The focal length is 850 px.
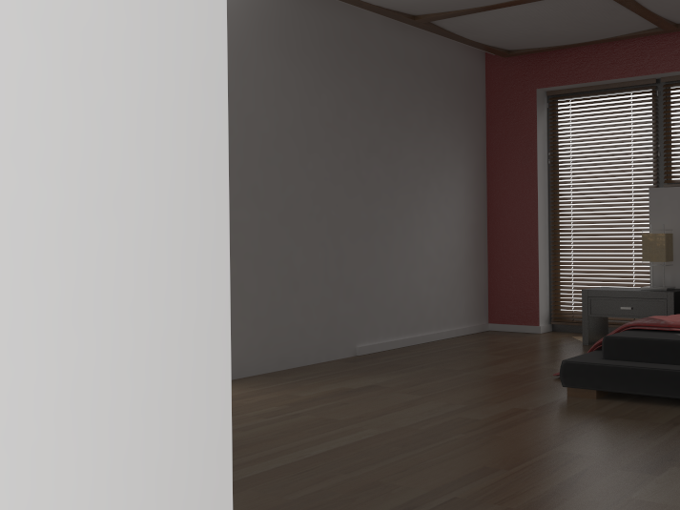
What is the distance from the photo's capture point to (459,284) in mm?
7108

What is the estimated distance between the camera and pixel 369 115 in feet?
20.2

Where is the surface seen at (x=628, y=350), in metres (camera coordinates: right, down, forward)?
(1.48, 0.49, 4.26)

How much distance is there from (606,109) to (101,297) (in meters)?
6.95

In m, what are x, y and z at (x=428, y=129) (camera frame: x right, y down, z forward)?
(0.71, -1.01, 6.75)

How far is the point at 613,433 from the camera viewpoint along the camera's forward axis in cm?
351

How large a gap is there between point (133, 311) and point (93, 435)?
8cm

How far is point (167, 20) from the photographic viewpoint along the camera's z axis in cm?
56

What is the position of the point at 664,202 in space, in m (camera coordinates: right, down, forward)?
(2.50, -0.40, 6.37)

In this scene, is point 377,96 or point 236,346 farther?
point 377,96

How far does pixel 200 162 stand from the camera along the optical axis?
579 mm

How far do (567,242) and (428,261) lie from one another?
4.39 feet

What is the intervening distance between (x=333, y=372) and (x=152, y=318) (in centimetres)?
481

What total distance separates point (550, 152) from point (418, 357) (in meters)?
2.46

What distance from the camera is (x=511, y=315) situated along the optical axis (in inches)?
289

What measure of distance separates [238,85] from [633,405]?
2.91 metres

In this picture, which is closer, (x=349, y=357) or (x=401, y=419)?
(x=401, y=419)

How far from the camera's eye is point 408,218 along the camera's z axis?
653 cm

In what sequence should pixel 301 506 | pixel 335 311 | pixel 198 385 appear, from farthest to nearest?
pixel 335 311 → pixel 301 506 → pixel 198 385

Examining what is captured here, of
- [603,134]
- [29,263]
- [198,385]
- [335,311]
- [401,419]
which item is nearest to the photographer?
[29,263]

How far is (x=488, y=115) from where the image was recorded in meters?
7.44

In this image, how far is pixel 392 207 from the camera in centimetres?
636

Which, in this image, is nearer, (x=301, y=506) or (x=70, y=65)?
(x=70, y=65)
